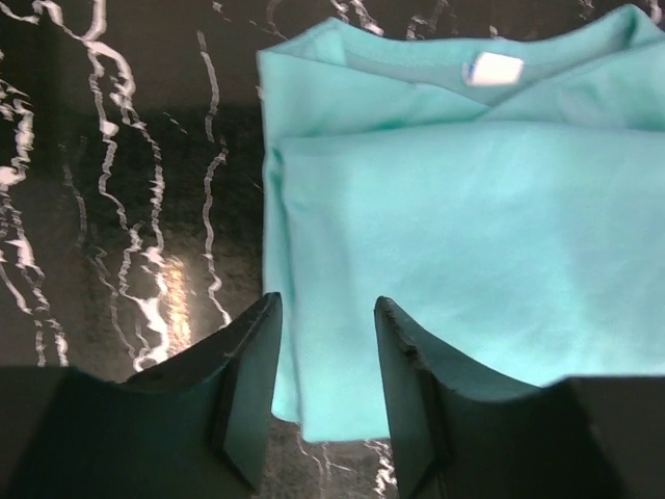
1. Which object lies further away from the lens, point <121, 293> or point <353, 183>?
Point <121, 293>.
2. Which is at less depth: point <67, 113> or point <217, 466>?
Point <217, 466>.
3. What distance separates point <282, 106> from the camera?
20.4 cm.
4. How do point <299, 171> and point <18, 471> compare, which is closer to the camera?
Point <18, 471>.
